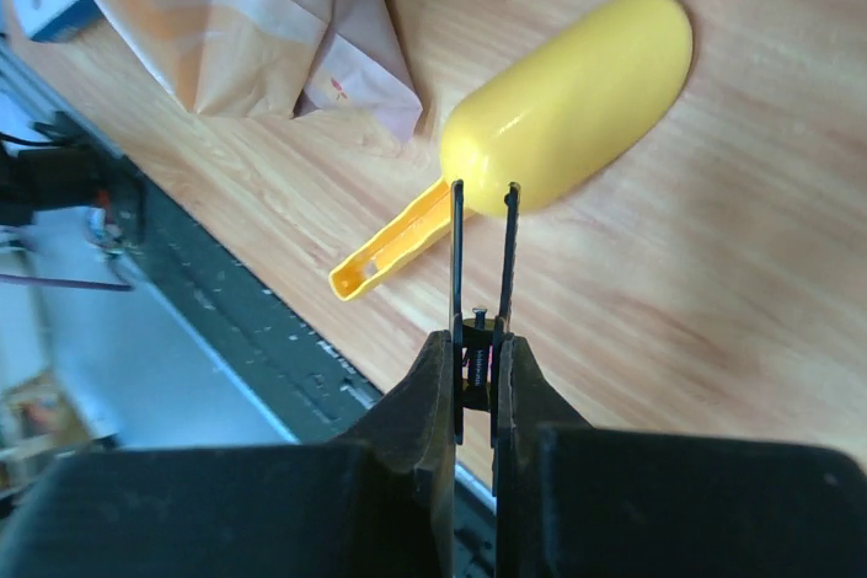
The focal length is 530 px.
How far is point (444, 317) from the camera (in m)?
0.317
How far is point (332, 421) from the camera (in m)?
0.417
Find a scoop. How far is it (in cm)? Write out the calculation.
Location: (561, 110)
Opposite edges: (470, 93), (547, 206)
Span in the image = sqrt((547 - 470)^2 + (206 - 93)^2) = 137 px
Real span ≈ 5.8 cm
Depth = focal length * real span / span in the image = 530 * 5.8 / 137 = 22.4 cm
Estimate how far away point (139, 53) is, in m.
0.217
